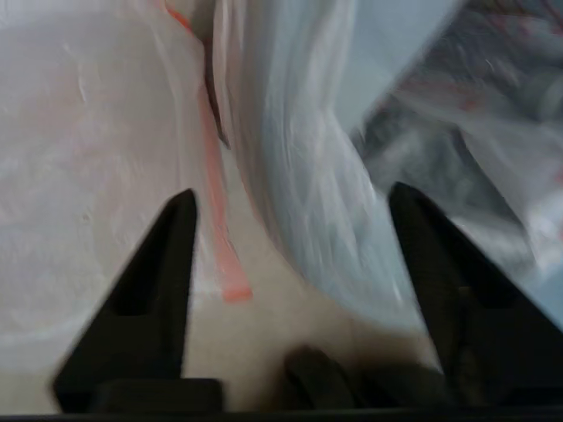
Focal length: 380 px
What's the distance to the spot at pixel (6, 337) from the camera position? Reply in plain English.
Depth: 28.8 cm.
distance from camera to the spot at pixel (246, 372)? Reply in plain English.
The spot at pixel (246, 372) sits about 57.8 cm away.
Going by depth from the camera, is the spot at pixel (190, 63) the nearer one relative to the spot at pixel (234, 357)?
yes
The spot at pixel (182, 84) — depth? Reply in plain English.
About 28.9 cm from the camera.
Estimate the camera's range to the spot at pixel (325, 320). Reply in plain English.
62.7 cm, roughly.
At what distance from the camera does the spot at pixel (536, 106) appear? Reply in plain English.
Looks like 25.1 cm.
Find the real distance, not the image one, between the spot at pixel (6, 337) and the spot at pixel (325, 320). Reply in plain English.
Looks like 44.9 cm.
